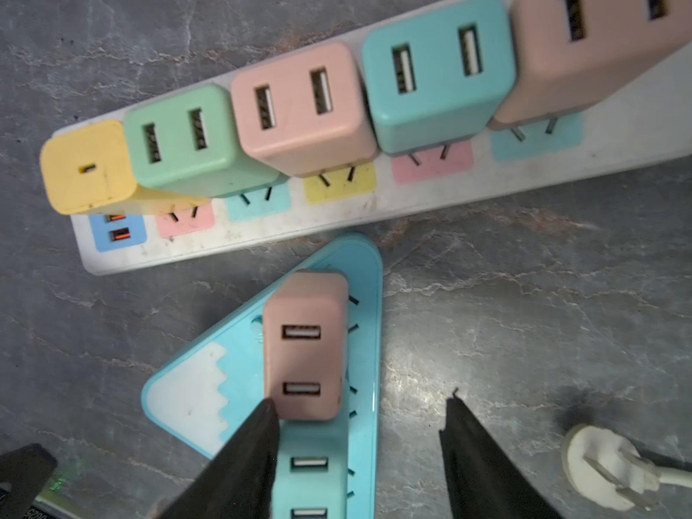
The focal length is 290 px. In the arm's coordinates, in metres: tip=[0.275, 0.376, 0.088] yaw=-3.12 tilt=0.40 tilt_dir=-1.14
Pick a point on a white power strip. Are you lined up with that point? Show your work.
White power strip: pixel (615, 148)
Spot straight below the gripper: (374, 359)
Offset right in the picture ~ 0.095 m
Offset up in the picture ~ 0.088 m
Picture right, in the arm's axes = (cos(yaw), sin(yaw)) = (cos(-3.12), sin(-3.12)) = (-1.000, -0.022)
Picture up, in the arm's axes = (-sin(yaw), cos(yaw)) = (0.022, -1.000)
Move = offset right * picture right + offset up * picture up = 0.095 * (-1.000, -0.022) + 0.088 * (0.022, -1.000) = (-0.093, -0.090) m
New position = tip + move = (0.275, 0.376) + (-0.093, -0.090) = (0.182, 0.286) m
Length of the move = sqrt((-0.093)**2 + (-0.090)**2) = 0.129 m
Lined up (within 0.02 m)? 0.129 >= 0.02, so no
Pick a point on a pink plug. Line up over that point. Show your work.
Pink plug: pixel (306, 346)
Spot straight below the gripper: (374, 359)
Offset right in the picture ~ -0.019 m
Offset up in the picture ~ 0.021 m
Picture right, in the arm's axes = (cos(yaw), sin(yaw)) = (cos(-3.12), sin(-3.12)) = (-1.000, -0.022)
Picture up, in the arm's axes = (-sin(yaw), cos(yaw)) = (0.022, -1.000)
Move = offset right * picture right + offset up * picture up = -0.019 * (-1.000, -0.022) + 0.021 * (0.022, -1.000) = (0.019, -0.021) m
New position = tip + move = (0.275, 0.376) + (0.019, -0.021) = (0.294, 0.355) m
Length of the move = sqrt(0.019**2 + (-0.021)**2) = 0.028 m
Lined up to begin with (within 0.02 m)? 0.028 >= 0.02, so no
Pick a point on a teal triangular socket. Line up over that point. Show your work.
Teal triangular socket: pixel (359, 314)
Spot straight below the gripper: (374, 359)
Offset right in the picture ~ -0.007 m
Offset up in the picture ~ 0.021 m
Picture right, in the arm's axes = (cos(yaw), sin(yaw)) = (cos(-3.12), sin(-3.12)) = (-1.000, -0.022)
Picture up, in the arm's axes = (-sin(yaw), cos(yaw)) = (0.022, -1.000)
Move = offset right * picture right + offset up * picture up = -0.007 * (-1.000, -0.022) + 0.021 * (0.022, -1.000) = (0.007, -0.021) m
New position = tip + move = (0.275, 0.376) + (0.007, -0.021) = (0.282, 0.355) m
Length of the move = sqrt(0.007**2 + (-0.021)**2) = 0.022 m
Lined up to begin with (within 0.02 m)? 0.022 >= 0.02, so no
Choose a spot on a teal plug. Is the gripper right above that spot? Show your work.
Teal plug: pixel (310, 472)
Spot straight below the gripper: (374, 359)
Offset right in the picture ~ -0.016 m
Offset up in the picture ~ -0.019 m
Picture right, in the arm's axes = (cos(yaw), sin(yaw)) = (cos(-3.12), sin(-3.12)) = (-1.000, -0.022)
Picture up, in the arm's axes = (-sin(yaw), cos(yaw)) = (0.022, -1.000)
Move = offset right * picture right + offset up * picture up = -0.016 * (-1.000, -0.022) + (-0.019) * (0.022, -1.000) = (0.016, 0.019) m
New position = tip + move = (0.275, 0.376) + (0.016, 0.019) = (0.291, 0.395) m
Length of the move = sqrt(0.016**2 + 0.019**2) = 0.025 m
Lined up (within 0.02 m)? 0.025 >= 0.02, so no
